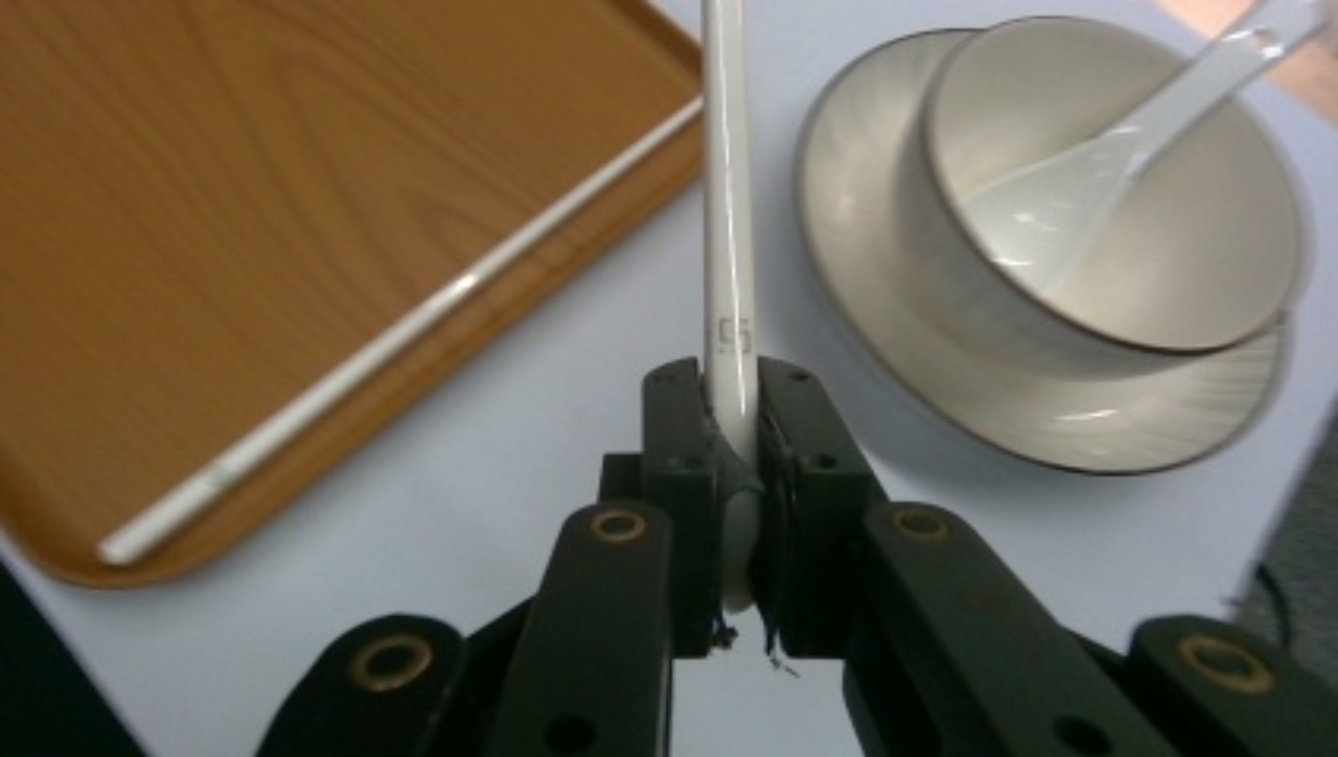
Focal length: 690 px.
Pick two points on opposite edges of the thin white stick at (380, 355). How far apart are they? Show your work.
True span ≈ 22.1 cm
Opposite edges: (104, 563), (674, 135)
Apparent span = √((674 - 104)² + (563 - 135)²) = 713 px
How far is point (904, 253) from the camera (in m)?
0.206
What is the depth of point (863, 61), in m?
0.253
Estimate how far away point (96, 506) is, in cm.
18.7
